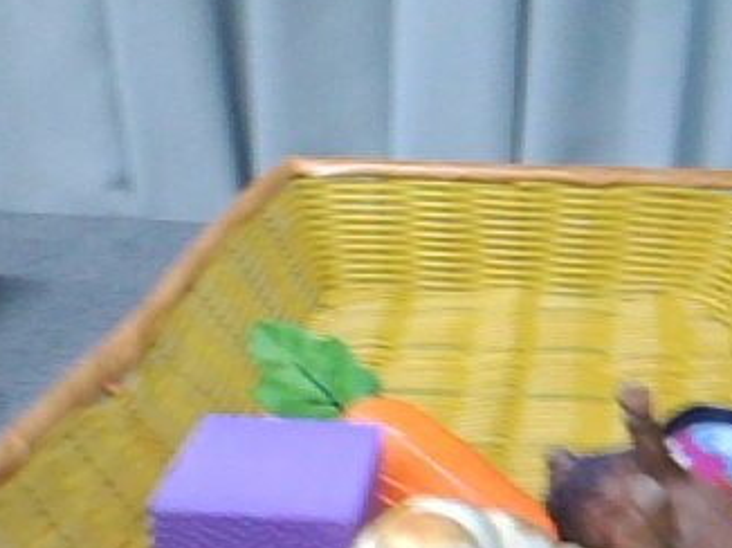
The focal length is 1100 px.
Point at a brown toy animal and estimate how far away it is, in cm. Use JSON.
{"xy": [632, 506], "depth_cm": 31.7}
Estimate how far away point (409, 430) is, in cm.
41.1
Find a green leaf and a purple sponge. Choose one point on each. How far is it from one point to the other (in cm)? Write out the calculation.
Green leaf: pixel (313, 378), depth: about 43.9 cm
Purple sponge: pixel (261, 501), depth: about 31.8 cm
Offset across the image: about 3.7 cm
Depth offset = 43.9 - 31.8 = 12.1 cm
Total distance = sqrt(offset across the image^2 + depth offset^2) = sqrt(3.7^2 + 12.1^2) = 12.7 cm
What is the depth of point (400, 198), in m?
0.611
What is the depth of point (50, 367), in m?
0.577
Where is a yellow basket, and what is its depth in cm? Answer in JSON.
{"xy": [501, 293], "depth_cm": 62.1}
